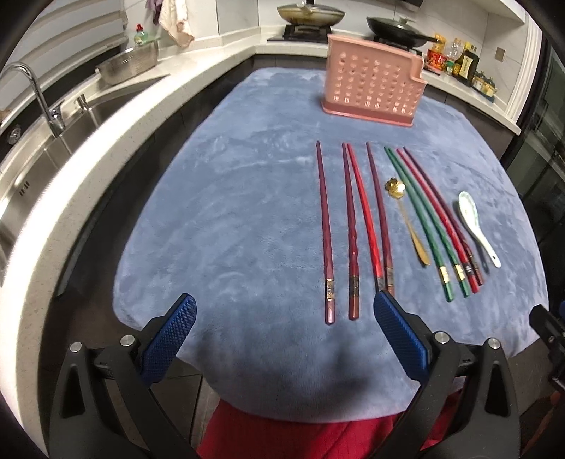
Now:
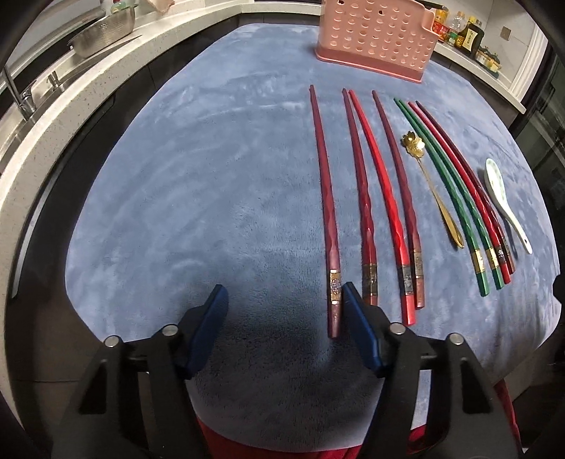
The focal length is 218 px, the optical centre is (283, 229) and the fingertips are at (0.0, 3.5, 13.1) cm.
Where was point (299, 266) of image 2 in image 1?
[307, 276]
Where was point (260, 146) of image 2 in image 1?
[280, 195]
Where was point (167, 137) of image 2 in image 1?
[208, 181]
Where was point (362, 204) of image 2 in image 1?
[350, 236]
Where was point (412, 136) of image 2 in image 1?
[394, 181]
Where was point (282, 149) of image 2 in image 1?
[296, 197]
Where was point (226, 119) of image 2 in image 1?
[253, 170]
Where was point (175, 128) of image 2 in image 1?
[214, 174]
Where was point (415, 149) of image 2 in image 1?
[395, 192]
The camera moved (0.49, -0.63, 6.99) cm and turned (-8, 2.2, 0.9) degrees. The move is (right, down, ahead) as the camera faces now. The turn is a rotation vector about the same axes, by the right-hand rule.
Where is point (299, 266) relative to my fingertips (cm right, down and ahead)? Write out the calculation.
Same point in image 1: (307, 276)
Lens distortion: too large to triangulate
Estimated depth ~ 12.7 cm
Right of the camera = (x - centre x) * depth / focal length = (299 - 283) * 12.7 / 218 = 0.9 cm
Down from the camera = (y - centre y) * depth / focal length = (266 - 229) * 12.7 / 218 = 2.2 cm
From the fingertips = (right, down, depth) - fingertips = (0.9, 2.2, 12.7) - (0.0, 3.5, 13.1) = (0.9, -1.3, -0.4) cm
Between the fingers? maybe
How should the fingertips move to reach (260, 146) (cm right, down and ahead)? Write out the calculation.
Same point in image 1: (280, 195)
Lens distortion: too large to triangulate
Estimated depth ~ 16.4 cm
Right of the camera ~ -1.8 cm
Down from the camera ~ -6.6 cm
From the fingertips = (right, down, depth) - fingertips = (-1.8, -6.6, 16.4) - (0.0, 3.5, 13.1) = (-1.8, -10.1, 3.3) cm
Between the fingers? no
